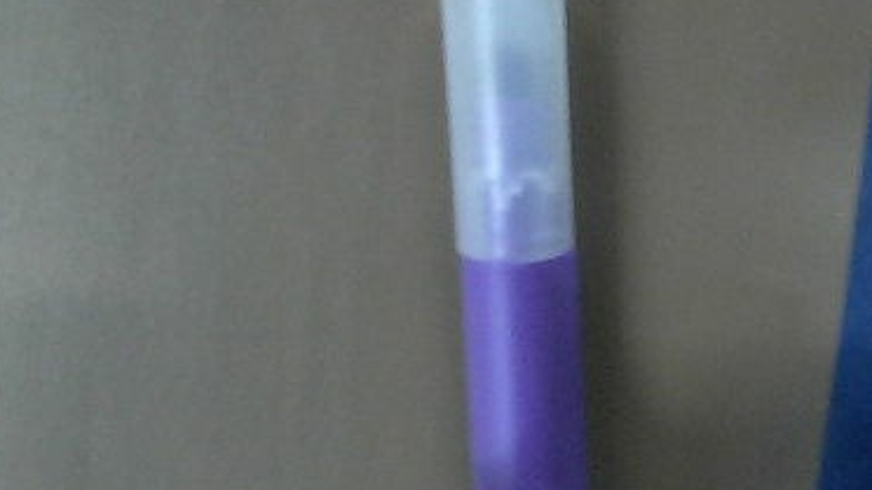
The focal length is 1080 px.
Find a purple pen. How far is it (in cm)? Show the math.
Pixel: (500, 19)
Opposite edges: (466, 369), (579, 363)
Span in the image = √((579 - 466)² + (369 - 363)²) = 113 px
Actual span ≈ 1.5 cm
Depth = focal length × actual span / span in the image = 1080 × 1.5 / 113 = 14.3 cm
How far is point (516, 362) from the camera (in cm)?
14.2
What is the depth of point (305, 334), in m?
0.150
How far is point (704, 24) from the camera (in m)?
0.144
